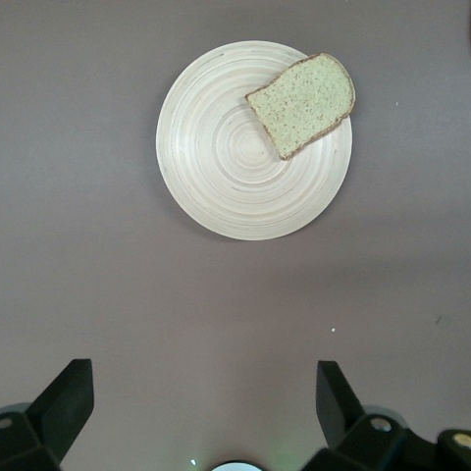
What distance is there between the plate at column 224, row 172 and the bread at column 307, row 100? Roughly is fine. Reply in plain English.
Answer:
In the real scene, the plate at column 224, row 172 and the bread at column 307, row 100 are separated by 169 mm, point to point.
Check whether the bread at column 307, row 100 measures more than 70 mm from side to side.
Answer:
yes
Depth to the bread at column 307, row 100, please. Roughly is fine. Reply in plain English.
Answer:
The estimated depth of the bread at column 307, row 100 from the camera is 572 mm.
